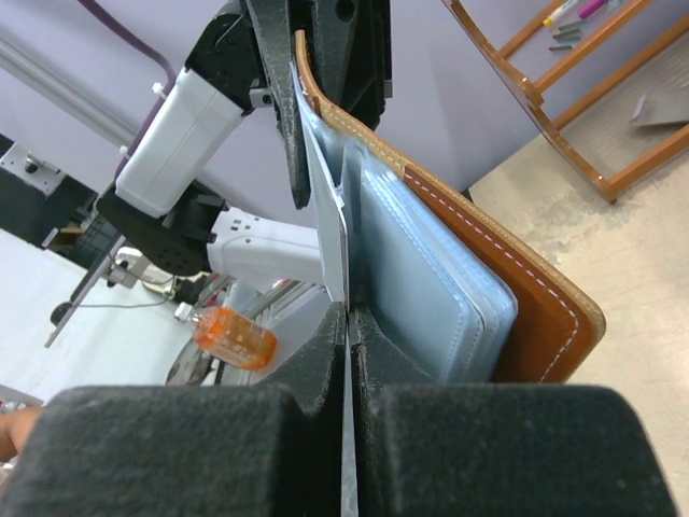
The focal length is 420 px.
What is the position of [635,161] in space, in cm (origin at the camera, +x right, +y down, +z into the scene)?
(30.9, -11.2, 45.4)

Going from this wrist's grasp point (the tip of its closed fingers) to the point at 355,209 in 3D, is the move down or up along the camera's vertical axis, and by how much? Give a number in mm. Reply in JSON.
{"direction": "up", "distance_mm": 34}

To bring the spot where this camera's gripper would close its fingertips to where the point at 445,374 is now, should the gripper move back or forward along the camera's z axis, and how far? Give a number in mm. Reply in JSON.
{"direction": "back", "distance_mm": 45}

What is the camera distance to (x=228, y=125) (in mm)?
339

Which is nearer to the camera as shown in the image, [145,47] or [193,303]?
[145,47]

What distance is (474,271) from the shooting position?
3.77 inches

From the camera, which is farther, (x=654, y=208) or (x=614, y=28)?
(x=654, y=208)

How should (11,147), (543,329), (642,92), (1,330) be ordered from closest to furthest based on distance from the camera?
(543,329) → (642,92) → (11,147) → (1,330)

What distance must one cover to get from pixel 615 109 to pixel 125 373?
2.780 metres

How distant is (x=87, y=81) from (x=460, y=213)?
0.718 metres

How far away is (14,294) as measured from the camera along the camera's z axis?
243.1 centimetres

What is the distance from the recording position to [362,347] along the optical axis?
0.099m

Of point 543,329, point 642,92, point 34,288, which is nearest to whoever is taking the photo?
point 543,329

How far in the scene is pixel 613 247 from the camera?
453mm

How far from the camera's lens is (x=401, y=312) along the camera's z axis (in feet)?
0.411

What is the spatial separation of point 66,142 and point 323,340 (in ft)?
3.351

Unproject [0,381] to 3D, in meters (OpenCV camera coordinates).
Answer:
(-1.837, 0.615, 2.183)

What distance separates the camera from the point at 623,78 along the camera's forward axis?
0.552 m

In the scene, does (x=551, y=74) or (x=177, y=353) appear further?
(x=177, y=353)

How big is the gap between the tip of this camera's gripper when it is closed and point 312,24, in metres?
0.121

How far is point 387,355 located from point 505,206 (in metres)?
0.576

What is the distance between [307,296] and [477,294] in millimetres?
837

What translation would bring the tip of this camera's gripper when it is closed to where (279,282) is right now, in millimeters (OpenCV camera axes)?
(-193, 34, 989)

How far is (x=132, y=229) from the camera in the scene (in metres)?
0.435

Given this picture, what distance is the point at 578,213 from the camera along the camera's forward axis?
1.671 ft

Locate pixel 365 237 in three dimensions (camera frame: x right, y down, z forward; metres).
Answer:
(0.004, -0.009, 0.137)

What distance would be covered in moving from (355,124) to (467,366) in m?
0.077
